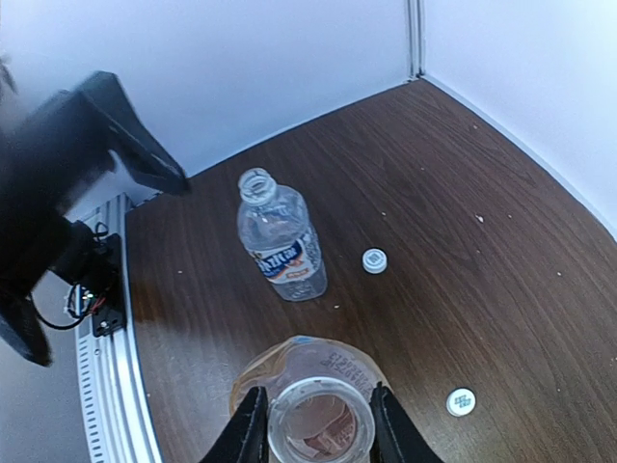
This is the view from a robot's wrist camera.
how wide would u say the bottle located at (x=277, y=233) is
I'd say 6.5 cm.
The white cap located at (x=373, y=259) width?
Around 3.1 cm across.
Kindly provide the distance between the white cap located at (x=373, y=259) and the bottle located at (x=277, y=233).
It comes to 16.6 cm.
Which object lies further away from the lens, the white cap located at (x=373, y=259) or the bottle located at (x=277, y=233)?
I think the white cap.
